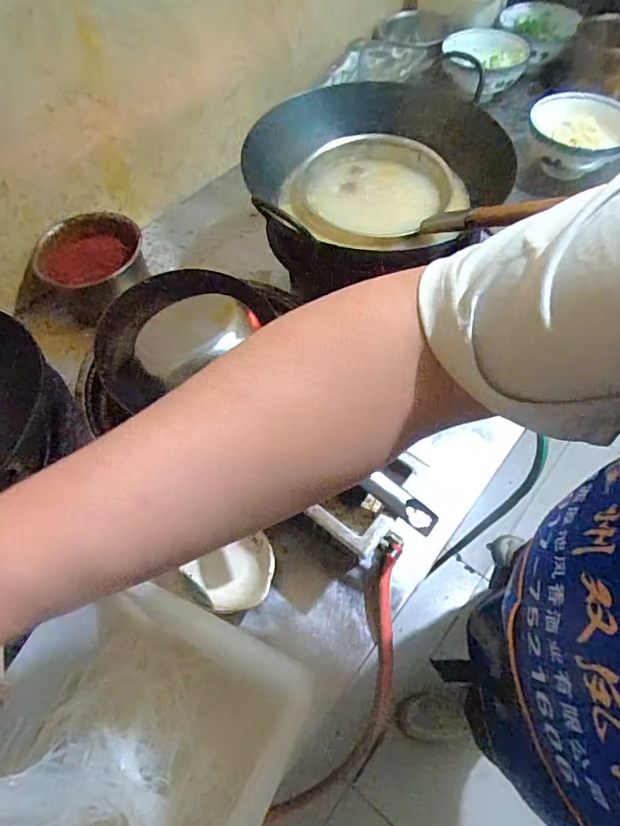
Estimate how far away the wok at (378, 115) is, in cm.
77.3
